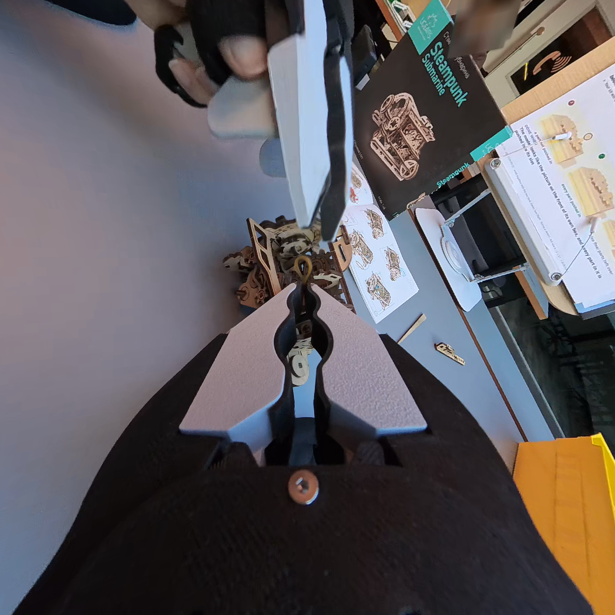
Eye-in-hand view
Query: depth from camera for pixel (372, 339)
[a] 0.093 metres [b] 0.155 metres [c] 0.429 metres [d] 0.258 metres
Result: a
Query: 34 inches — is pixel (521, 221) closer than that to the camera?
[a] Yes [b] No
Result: a
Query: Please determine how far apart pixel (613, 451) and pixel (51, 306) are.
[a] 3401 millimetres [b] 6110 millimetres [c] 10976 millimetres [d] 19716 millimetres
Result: b
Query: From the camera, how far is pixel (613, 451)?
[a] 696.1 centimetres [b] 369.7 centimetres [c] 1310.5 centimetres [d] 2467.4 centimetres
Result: b
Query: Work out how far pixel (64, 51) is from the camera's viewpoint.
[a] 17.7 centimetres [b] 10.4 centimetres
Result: a
